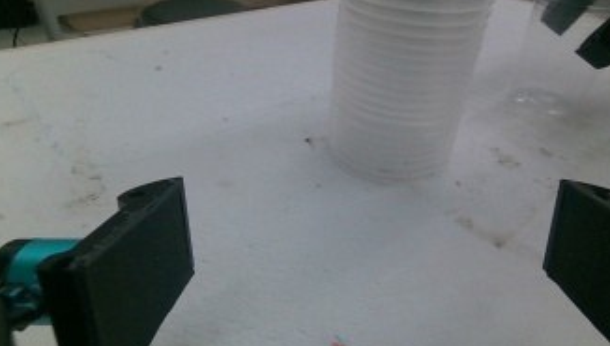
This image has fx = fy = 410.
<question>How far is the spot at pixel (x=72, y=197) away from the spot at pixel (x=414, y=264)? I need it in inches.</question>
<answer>Approximately 6.4 inches</answer>
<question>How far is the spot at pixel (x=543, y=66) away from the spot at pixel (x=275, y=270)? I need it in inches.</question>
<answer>Approximately 9.5 inches</answer>
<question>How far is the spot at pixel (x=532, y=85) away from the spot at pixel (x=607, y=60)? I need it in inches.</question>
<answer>Approximately 1.9 inches</answer>
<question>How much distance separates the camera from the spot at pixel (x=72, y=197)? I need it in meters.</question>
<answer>Approximately 0.199 meters</answer>
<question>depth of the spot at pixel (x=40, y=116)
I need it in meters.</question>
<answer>Approximately 0.259 meters</answer>
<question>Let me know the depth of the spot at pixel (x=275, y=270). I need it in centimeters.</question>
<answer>Approximately 16.3 centimeters</answer>
